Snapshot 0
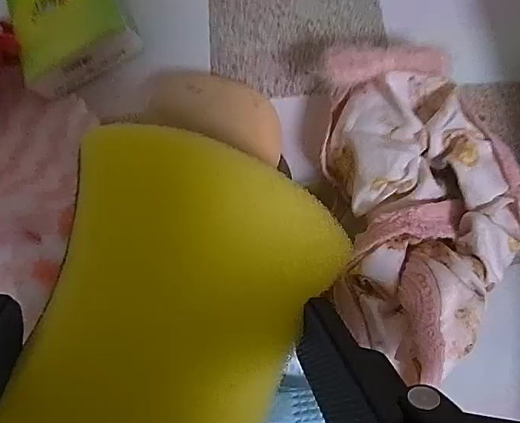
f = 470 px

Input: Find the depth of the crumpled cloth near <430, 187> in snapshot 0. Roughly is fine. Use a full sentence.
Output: The crumpled cloth near <430, 187> in snapshot 0 has a depth from the camera of 5 inches.
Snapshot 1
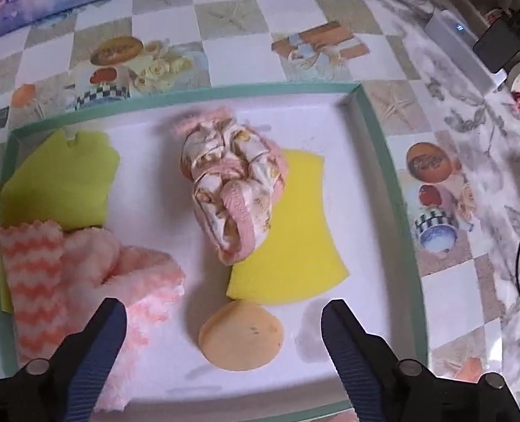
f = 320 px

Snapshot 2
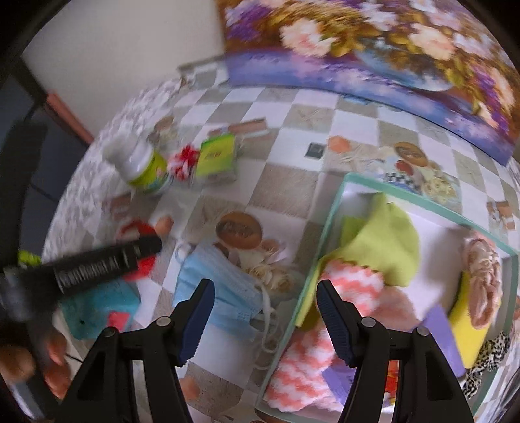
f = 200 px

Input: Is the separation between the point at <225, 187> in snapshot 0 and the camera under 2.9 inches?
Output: no
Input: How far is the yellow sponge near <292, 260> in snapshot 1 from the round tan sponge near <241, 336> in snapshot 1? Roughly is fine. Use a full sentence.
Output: The direct distance between the yellow sponge near <292, 260> in snapshot 1 and the round tan sponge near <241, 336> in snapshot 1 works out to 2 inches.
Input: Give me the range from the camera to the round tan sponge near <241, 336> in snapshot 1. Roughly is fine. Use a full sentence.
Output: The scene depth at the round tan sponge near <241, 336> in snapshot 1 is 7 inches.
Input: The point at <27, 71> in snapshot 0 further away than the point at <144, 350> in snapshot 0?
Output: yes
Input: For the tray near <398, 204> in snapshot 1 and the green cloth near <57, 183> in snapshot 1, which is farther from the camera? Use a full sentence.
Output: Between the tray near <398, 204> in snapshot 1 and the green cloth near <57, 183> in snapshot 1, the object deeper in the scene is the tray.
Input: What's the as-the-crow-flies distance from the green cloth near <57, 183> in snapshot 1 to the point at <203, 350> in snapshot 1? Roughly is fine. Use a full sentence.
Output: The distance of the green cloth near <57, 183> in snapshot 1 from the point at <203, 350> in snapshot 1 is about 6 inches.
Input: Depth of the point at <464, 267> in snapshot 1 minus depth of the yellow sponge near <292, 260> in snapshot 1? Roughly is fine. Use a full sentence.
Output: The additional distance from the camera to the point at <464, 267> in snapshot 1, beyond the yellow sponge near <292, 260> in snapshot 1, is 2 inches.
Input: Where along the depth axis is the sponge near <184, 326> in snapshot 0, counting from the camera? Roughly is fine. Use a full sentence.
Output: The distance from the camera to the sponge near <184, 326> in snapshot 0 is 4 inches.
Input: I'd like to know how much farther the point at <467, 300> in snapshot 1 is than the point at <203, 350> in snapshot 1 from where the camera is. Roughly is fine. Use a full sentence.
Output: The depth of the point at <467, 300> in snapshot 1 exceeds that of the point at <203, 350> in snapshot 1 by 2 inches.
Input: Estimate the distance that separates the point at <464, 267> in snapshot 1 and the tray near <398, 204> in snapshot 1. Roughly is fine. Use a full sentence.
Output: The Euclidean distance from the point at <464, 267> in snapshot 1 to the tray near <398, 204> in snapshot 1 measures 4 inches.
